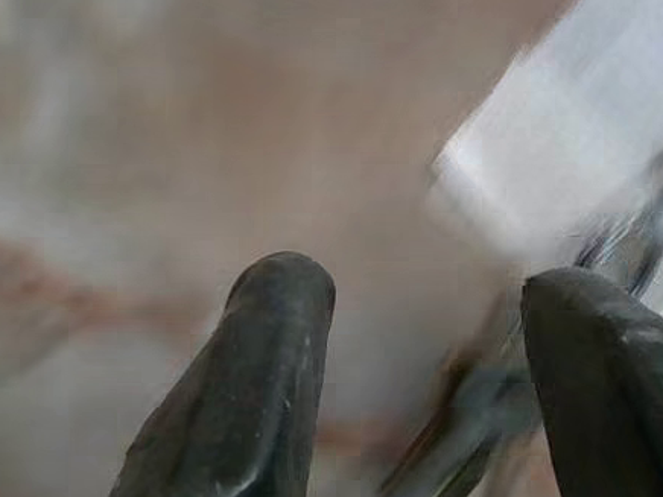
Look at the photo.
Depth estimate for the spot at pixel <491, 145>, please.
Somewhere near 4.9 inches.

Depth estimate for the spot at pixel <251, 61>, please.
Somewhere near 4.7 inches.

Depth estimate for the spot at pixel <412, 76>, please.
Somewhere near 4.7 inches.

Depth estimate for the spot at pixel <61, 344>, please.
Somewhere near 5.4 inches.

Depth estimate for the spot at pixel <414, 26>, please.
Somewhere near 4.6 inches.

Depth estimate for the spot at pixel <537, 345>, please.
Somewhere near 3.4 inches.

